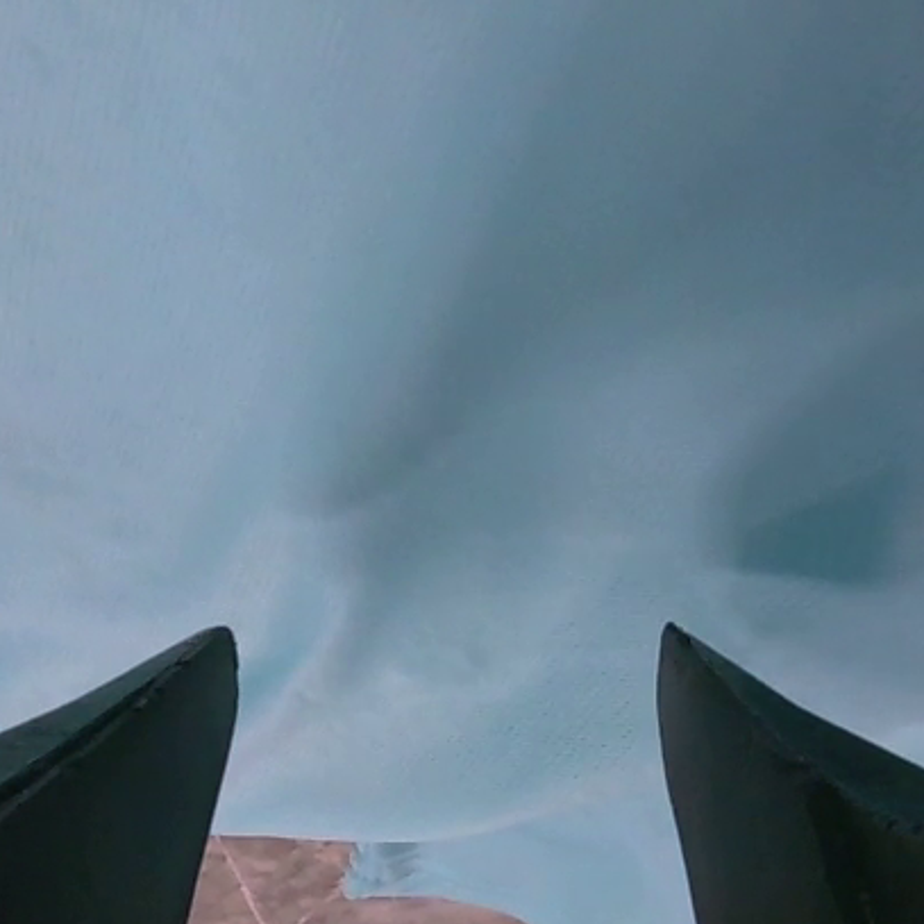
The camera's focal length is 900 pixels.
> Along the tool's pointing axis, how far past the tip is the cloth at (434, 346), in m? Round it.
0.05 m ahead.
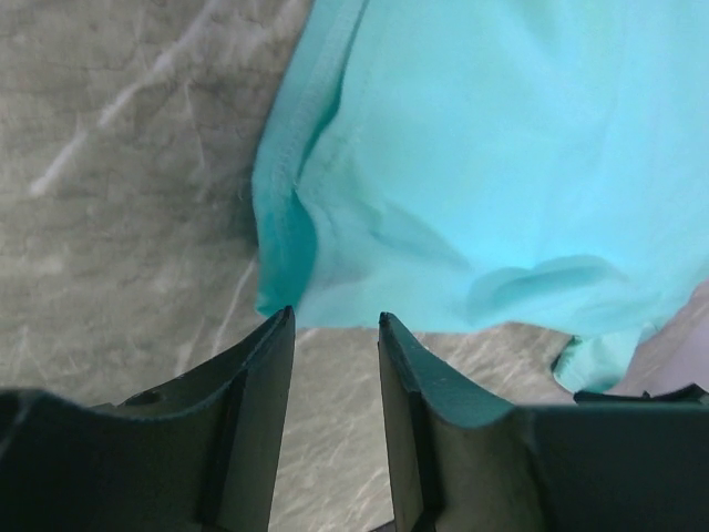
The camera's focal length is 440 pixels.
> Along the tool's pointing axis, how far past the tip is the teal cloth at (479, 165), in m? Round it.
0.09 m ahead.
